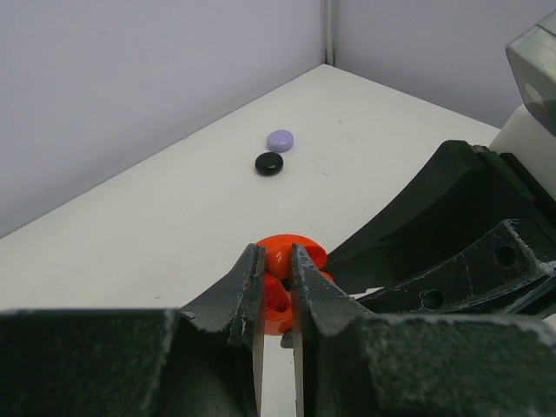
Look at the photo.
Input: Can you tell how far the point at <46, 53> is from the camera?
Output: 48.6 centimetres
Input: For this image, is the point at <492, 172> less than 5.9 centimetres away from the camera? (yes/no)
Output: no
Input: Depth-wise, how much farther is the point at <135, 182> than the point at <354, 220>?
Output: 11.2 centimetres
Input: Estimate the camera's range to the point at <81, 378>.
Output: 3.0 centimetres
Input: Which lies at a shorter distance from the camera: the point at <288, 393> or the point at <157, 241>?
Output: the point at <288, 393>
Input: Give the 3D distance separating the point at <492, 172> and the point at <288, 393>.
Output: 30.5 centimetres
